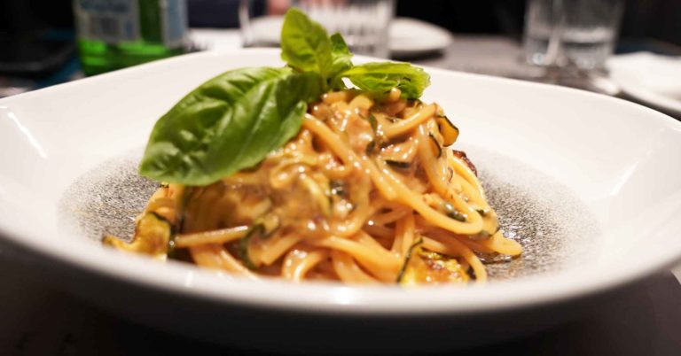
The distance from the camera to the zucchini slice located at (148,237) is 0.331 metres.
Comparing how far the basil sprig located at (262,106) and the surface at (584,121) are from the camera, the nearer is the basil sprig located at (262,106).
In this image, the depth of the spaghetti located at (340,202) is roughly 0.335 metres.
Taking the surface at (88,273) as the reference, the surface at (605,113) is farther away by 0.159 metres.
